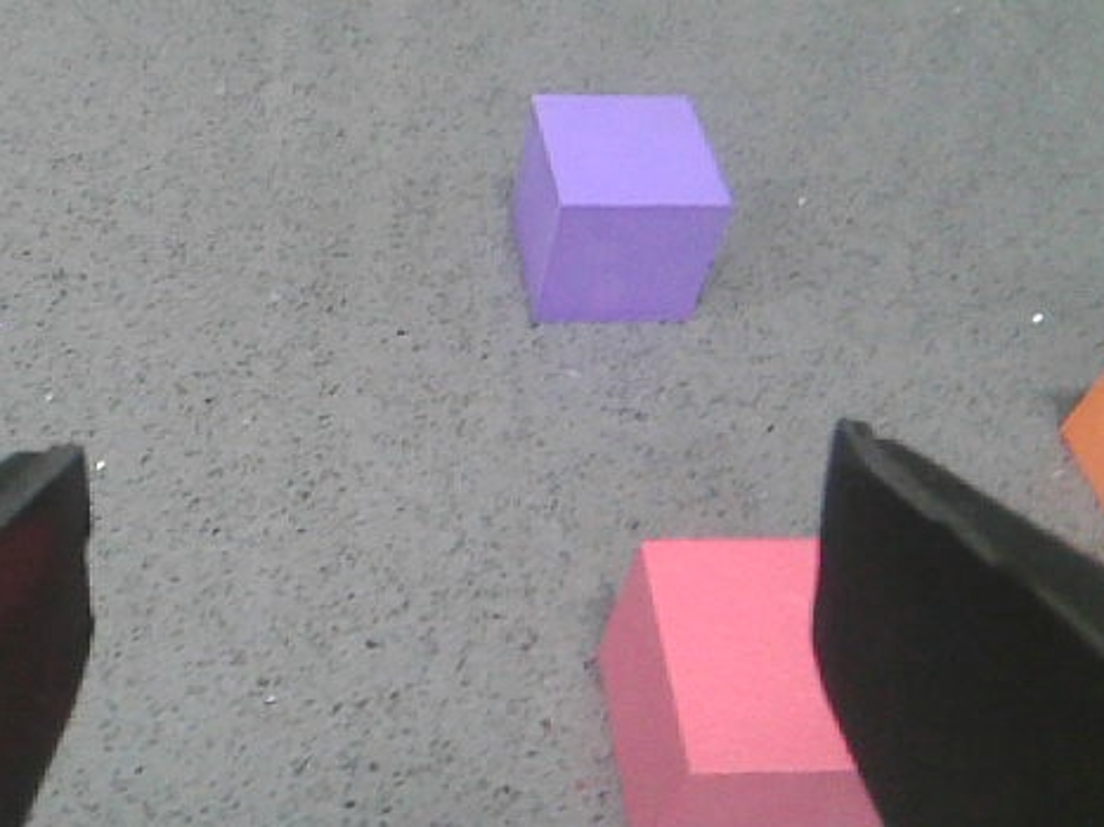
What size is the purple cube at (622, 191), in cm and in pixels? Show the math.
Actual size ≈ 8.3 cm
Edges: (622, 95), (622, 320)
Apparent size = 320 - 95 = 225 px
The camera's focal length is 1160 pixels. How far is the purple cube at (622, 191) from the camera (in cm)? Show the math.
Distance = focal length * actual size / apparent size = 1160 * 8.3 / 225 = 42.8 cm
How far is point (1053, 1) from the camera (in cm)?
63.3
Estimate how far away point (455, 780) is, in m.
0.309
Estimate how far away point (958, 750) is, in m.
0.085
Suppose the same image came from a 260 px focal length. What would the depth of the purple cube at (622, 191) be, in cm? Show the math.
Distance = focal length * actual size / apparent size = 260 * 8.3 / 225 = 9.6 cm
